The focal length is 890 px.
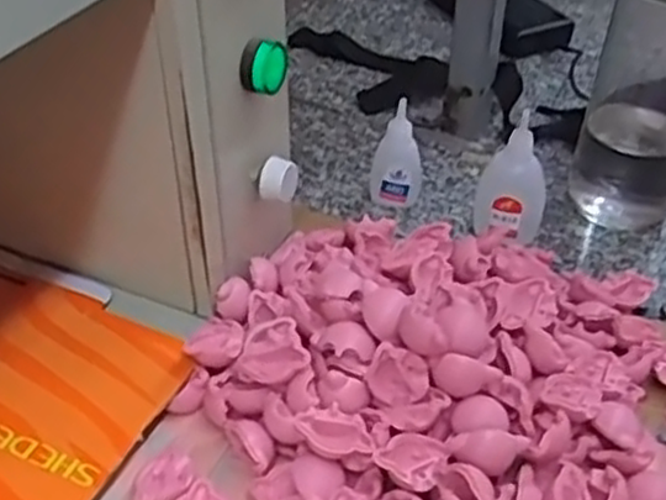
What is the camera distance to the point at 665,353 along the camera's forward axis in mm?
478

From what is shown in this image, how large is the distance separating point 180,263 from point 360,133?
241 millimetres

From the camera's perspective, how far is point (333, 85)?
2.440 ft

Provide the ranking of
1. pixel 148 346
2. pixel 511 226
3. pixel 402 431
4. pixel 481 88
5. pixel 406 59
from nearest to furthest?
pixel 402 431
pixel 148 346
pixel 511 226
pixel 481 88
pixel 406 59

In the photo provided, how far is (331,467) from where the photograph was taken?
0.406 m

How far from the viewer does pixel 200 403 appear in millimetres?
451

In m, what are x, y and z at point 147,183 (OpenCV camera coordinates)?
(-0.094, -0.034, 0.456)

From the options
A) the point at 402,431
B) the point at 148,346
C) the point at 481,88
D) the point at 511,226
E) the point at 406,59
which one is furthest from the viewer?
the point at 406,59

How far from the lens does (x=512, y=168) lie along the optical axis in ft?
1.825

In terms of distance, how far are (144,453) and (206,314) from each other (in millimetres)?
90

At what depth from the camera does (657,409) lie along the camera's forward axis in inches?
18.45

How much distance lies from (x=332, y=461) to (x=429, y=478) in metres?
0.045

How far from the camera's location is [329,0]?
854 millimetres

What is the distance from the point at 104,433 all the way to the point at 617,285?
30.9 centimetres

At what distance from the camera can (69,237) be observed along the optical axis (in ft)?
1.660

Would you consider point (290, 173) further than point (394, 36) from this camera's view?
No

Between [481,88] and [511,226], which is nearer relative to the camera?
[511,226]

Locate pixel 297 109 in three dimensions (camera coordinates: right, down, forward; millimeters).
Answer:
(-28, -111, 709)

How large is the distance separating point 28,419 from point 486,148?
388mm

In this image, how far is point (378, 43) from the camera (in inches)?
31.43

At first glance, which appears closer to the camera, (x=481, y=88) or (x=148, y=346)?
(x=148, y=346)

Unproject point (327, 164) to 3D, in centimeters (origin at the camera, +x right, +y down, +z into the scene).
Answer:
(-0.4, -6.2, 65.3)

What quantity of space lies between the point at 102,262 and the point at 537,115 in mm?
372
